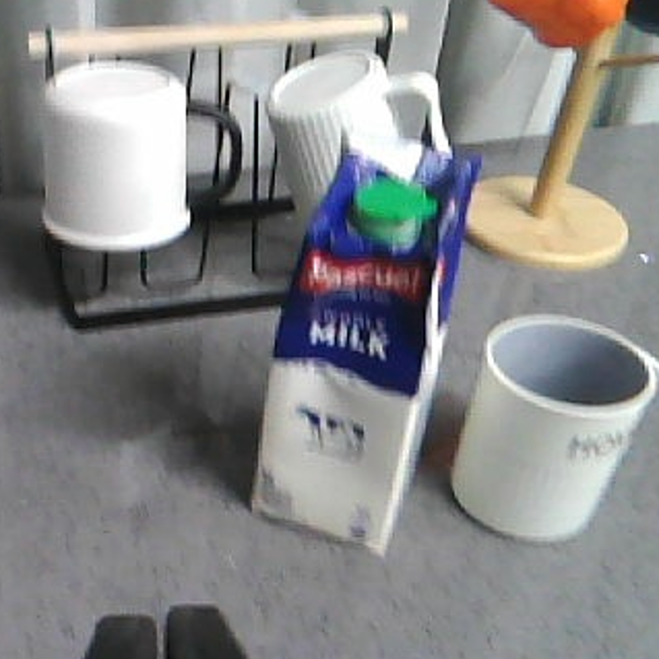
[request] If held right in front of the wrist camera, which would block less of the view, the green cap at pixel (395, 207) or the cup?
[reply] The green cap
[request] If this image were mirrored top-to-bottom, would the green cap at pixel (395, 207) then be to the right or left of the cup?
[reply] Left
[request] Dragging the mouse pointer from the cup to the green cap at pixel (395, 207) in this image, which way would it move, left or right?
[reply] Left
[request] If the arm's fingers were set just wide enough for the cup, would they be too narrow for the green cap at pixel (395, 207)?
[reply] No
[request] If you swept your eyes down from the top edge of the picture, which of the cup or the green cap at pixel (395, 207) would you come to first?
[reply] The green cap
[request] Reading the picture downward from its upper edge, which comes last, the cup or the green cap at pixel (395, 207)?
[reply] The cup
